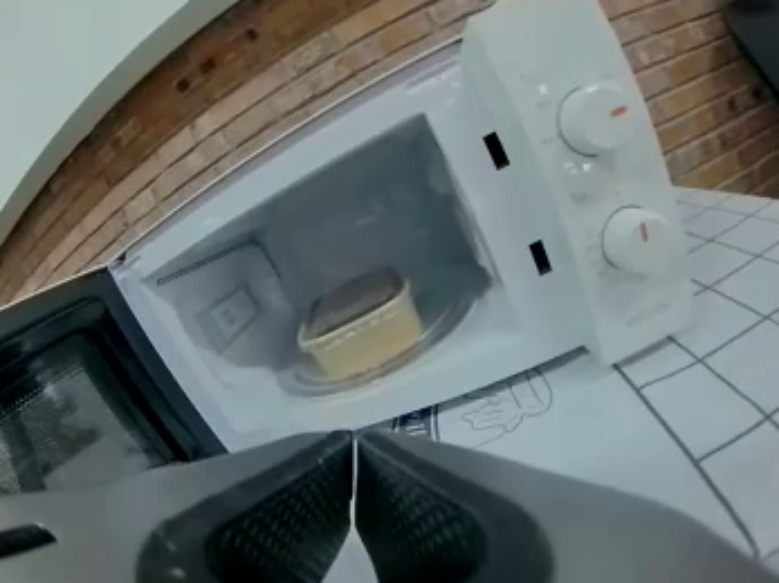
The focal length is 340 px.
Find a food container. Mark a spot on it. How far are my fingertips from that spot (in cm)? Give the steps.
Where the fingertips would meet: at (328, 430), depth ≈ 10.7 cm
Food container: at (360, 326), depth ≈ 28.8 cm
Forward = object depth - fingertip depth = 28.8 - 10.7 = 18.1 cm
Right of the fingertips ≈ 1.6 cm
Down from the fingertips ≈ -0.6 cm
Straight-line distance = √(forward² + right² + down²) = √(18.1² + 1.6² + (-0.6)²) = 18.2 cm
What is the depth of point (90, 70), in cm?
55.8
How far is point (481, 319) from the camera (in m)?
0.285
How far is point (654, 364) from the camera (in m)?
0.187
